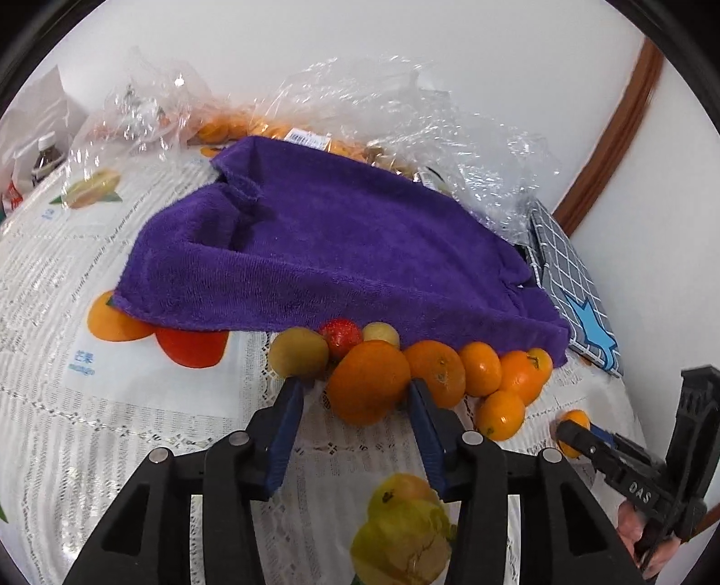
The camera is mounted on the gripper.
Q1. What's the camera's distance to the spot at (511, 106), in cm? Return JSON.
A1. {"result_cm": 39.9}

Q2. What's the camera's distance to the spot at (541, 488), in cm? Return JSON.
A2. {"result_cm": 4.9}

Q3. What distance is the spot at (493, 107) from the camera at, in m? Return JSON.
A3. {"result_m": 0.402}

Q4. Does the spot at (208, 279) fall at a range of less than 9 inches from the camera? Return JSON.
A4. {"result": true}

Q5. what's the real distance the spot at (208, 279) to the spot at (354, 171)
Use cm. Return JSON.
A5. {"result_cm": 21.6}

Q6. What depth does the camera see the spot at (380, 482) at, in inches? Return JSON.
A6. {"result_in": 4.2}

